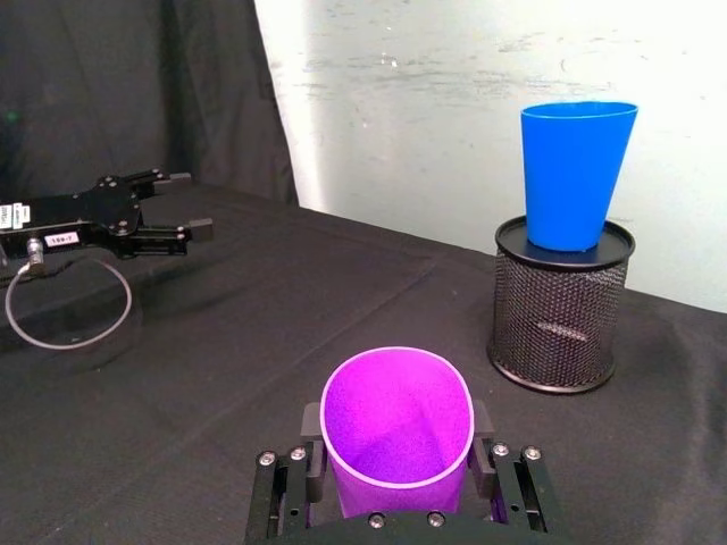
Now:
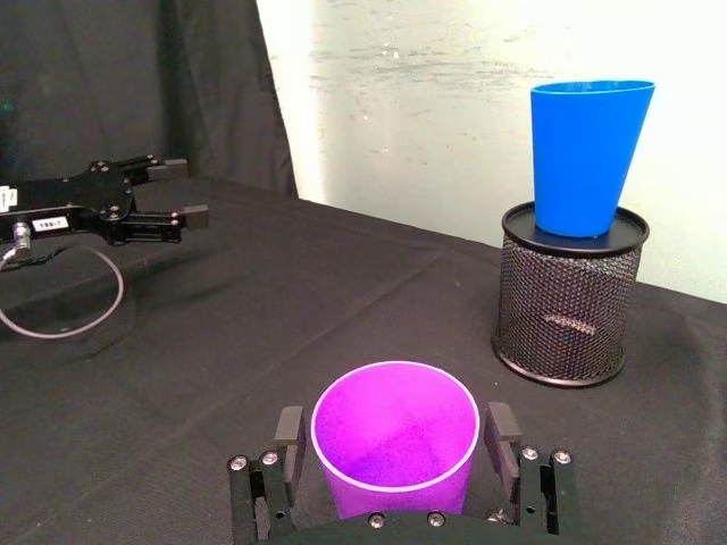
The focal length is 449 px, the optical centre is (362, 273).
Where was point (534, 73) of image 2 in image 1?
[529, 82]
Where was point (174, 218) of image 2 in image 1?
[180, 232]
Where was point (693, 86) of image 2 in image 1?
[683, 96]
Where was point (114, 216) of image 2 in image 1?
[122, 231]
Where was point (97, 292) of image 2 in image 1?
[105, 302]
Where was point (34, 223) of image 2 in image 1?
[46, 238]
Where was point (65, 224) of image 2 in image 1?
[75, 239]
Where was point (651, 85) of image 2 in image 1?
[634, 109]
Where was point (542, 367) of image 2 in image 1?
[535, 374]
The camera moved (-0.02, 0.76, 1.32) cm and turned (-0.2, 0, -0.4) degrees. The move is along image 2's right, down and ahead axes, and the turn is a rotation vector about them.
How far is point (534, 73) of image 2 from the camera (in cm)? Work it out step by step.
Match in image 1: (529, 82)
Lens distortion: small
Without the rotation = (529, 82) rotated by (0.2, 0, 0.4) degrees = (531, 81)
Disparity in y = 81 - 73 = 8 px, too small to triangulate
Depth by eye ~ 66.3 cm
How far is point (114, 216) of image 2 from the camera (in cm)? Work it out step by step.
Match in image 1: (122, 231)
Lens distortion: small
Without the rotation = (122, 231) rotated by (0.2, 0, 0.4) degrees = (122, 228)
Disparity in y = 228 - 216 = 12 px
Pixels from centre = 228 - 273 = -45 px
Depth = (focal length * move down - pixels from centre * move ahead) / disparity = (449 * 0.76 - (-45) * 1.32) / 12 = (341.24 - (-59.4)) / 12 = 400.64 / 12 = 33.4 cm
